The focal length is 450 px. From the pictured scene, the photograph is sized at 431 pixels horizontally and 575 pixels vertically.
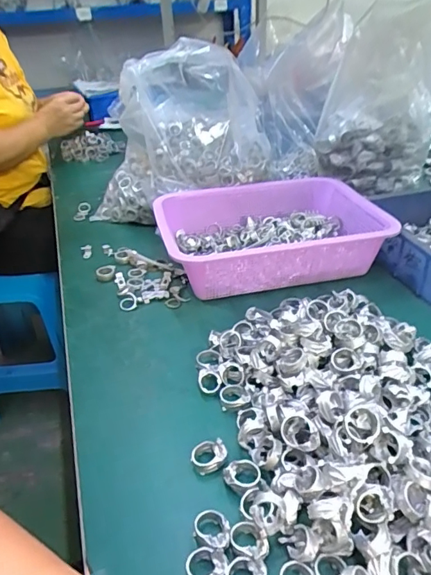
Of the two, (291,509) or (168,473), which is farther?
(168,473)

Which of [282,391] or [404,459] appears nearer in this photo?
[404,459]

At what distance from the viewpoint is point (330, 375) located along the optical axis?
1.378 ft

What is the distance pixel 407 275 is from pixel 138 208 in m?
0.44

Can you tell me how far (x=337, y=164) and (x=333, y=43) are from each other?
0.926ft

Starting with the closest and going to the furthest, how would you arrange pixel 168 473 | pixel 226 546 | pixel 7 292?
pixel 226 546 → pixel 168 473 → pixel 7 292

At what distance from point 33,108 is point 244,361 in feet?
2.95

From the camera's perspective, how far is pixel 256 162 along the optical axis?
74.6cm

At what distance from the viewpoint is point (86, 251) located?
2.294 ft

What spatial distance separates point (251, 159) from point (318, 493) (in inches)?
21.92

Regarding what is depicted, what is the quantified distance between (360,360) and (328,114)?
1.684 feet

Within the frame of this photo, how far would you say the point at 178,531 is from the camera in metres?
0.33

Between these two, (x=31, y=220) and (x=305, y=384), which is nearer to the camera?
(x=305, y=384)

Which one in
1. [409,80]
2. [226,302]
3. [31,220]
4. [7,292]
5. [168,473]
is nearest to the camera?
[168,473]

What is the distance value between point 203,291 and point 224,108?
1.127ft

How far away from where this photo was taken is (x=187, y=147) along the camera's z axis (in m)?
0.76

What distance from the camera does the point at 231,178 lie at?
2.346ft

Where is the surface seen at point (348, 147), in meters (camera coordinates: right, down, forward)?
(0.218, -0.230, 0.741)

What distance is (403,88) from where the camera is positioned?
70.8cm

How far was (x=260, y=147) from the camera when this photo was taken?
2.443ft

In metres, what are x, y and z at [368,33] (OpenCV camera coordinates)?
(0.243, -0.402, 0.716)

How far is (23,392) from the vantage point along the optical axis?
4.523 ft

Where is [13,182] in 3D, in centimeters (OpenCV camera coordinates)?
(-47.5, -24.6, 105.9)
